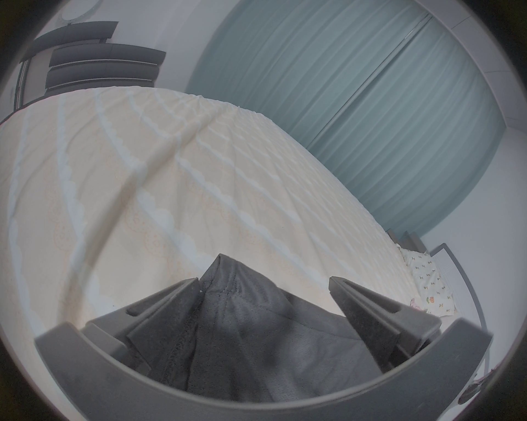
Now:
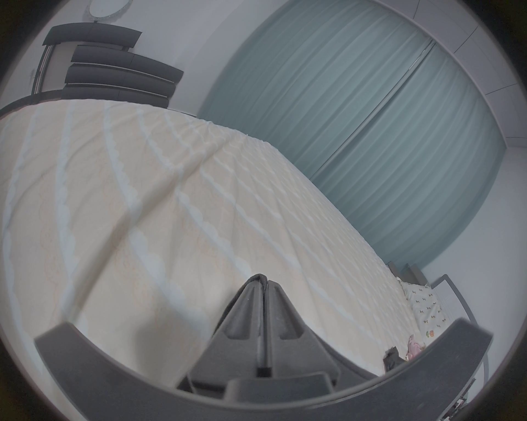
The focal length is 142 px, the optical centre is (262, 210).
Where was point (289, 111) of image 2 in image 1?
[280, 81]
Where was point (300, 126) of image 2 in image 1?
[293, 95]
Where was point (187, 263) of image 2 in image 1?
[194, 216]
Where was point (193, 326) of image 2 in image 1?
[204, 271]
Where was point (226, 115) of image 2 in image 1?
[214, 91]
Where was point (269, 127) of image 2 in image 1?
[260, 99]
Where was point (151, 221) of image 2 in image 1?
[156, 182]
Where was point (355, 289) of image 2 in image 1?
[356, 247]
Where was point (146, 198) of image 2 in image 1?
[149, 164]
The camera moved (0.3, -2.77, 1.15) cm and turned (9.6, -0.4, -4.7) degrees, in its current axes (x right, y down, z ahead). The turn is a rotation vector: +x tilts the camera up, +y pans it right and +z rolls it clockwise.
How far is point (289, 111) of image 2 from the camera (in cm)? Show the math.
Same point in image 1: (280, 81)
Lens distortion: too large to triangulate
Depth ≈ 120.4 cm
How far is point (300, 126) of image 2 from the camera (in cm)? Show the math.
Same point in image 1: (293, 95)
Lens distortion: too large to triangulate
Depth ≈ 120.4 cm
